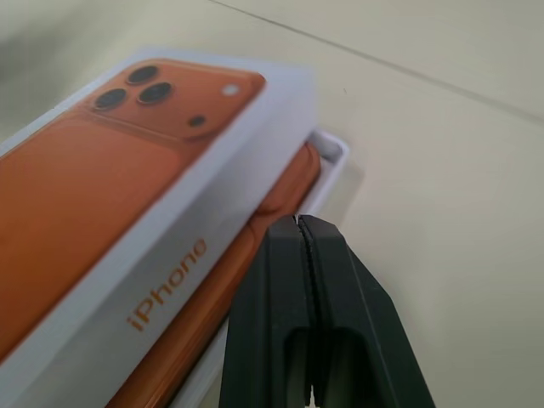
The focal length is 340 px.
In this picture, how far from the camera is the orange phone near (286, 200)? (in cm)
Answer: It's about 13 centimetres away.
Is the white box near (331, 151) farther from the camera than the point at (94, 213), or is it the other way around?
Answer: I think the white box near (331, 151).
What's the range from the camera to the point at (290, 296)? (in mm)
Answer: 61 millimetres from the camera.
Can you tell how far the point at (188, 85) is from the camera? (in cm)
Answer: The camera is 13 centimetres from the point at (188, 85).
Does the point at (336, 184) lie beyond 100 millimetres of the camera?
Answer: yes
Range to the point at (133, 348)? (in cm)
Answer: Close to 9 centimetres.
